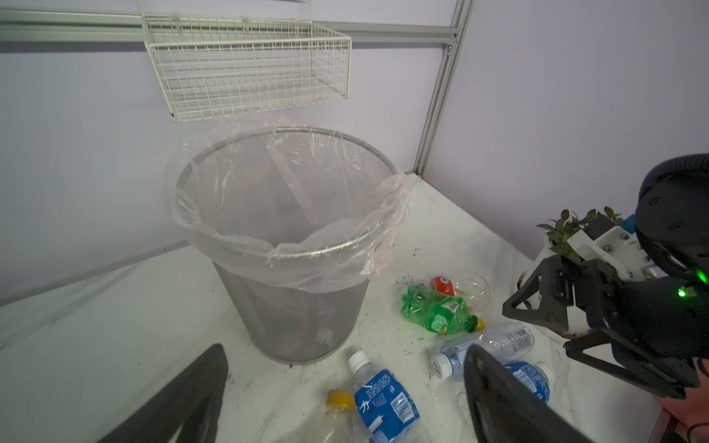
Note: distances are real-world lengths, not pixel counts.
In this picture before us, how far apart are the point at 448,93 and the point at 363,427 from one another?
804 mm

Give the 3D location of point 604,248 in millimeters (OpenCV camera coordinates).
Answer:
(277, 31, 268)

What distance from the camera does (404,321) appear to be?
48.5 centimetres

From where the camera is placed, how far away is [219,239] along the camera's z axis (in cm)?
21.3

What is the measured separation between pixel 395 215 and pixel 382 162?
12.3 centimetres

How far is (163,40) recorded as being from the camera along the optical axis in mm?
378

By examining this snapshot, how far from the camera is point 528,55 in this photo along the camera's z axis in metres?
0.571

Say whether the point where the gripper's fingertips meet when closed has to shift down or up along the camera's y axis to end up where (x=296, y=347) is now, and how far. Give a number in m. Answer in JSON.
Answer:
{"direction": "down", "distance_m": 0.129}

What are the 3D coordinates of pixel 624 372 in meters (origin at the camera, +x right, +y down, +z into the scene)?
(0.275, 0.144, 0.247)

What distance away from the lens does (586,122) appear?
20.58 inches

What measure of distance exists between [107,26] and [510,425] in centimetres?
55.8

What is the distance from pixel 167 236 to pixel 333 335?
0.452 metres

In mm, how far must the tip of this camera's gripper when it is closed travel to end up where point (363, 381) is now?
327

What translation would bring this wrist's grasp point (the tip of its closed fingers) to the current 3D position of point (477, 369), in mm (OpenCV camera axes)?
(46, -1, -7)

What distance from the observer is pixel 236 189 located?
38.3 cm

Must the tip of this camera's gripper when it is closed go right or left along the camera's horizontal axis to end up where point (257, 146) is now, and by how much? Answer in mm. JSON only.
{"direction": "left", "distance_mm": 138}

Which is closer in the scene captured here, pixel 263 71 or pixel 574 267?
pixel 574 267

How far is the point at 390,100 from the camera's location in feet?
2.292

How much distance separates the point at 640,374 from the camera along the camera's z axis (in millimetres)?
218

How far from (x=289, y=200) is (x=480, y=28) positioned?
64.0 cm

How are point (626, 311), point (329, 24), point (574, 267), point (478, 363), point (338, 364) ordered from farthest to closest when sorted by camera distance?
point (329, 24) > point (338, 364) > point (574, 267) > point (626, 311) > point (478, 363)

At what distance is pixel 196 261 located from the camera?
1.771 ft

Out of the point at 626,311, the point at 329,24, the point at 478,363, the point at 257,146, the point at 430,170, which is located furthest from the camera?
the point at 430,170

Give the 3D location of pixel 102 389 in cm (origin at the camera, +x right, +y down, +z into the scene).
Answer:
(-36.0, 23.7, 36.5)

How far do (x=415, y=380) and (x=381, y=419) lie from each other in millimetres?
106

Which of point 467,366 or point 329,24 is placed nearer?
point 467,366
